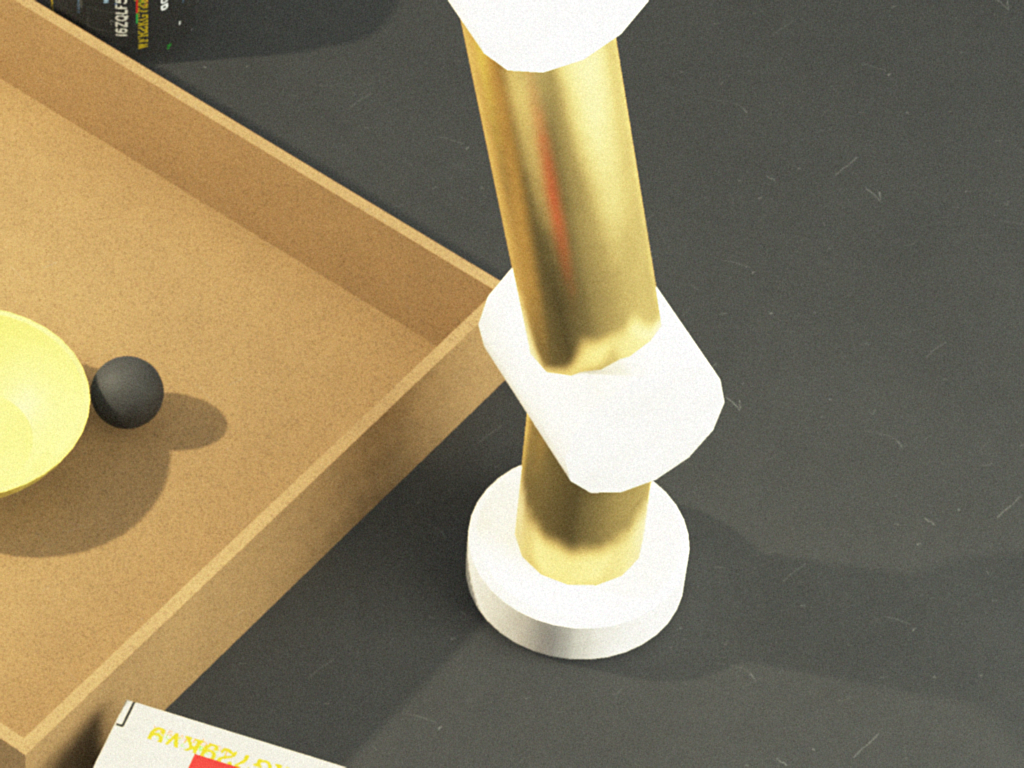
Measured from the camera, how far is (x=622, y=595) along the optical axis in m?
2.195

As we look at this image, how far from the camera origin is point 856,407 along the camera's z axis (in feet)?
7.664

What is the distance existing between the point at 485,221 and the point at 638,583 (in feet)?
0.981

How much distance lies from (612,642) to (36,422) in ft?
1.117

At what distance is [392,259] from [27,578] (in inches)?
10.82

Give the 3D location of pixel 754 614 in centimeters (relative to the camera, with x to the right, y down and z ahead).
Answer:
(12.9, 12.3, 223.6)

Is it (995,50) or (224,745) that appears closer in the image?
(224,745)

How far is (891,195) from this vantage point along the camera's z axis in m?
2.444

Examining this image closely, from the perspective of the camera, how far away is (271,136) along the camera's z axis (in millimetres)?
2442

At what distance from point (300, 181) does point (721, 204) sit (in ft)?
0.853

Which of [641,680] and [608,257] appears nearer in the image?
[608,257]

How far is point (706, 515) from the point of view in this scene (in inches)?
89.71

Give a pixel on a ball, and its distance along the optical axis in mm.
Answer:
(127, 392), 2259 mm

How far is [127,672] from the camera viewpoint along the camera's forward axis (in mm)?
2107

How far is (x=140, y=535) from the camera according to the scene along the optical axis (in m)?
2.241

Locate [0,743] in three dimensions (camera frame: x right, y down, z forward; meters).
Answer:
(-0.251, 0.177, 2.065)

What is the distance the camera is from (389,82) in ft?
8.128

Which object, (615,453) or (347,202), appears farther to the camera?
(347,202)
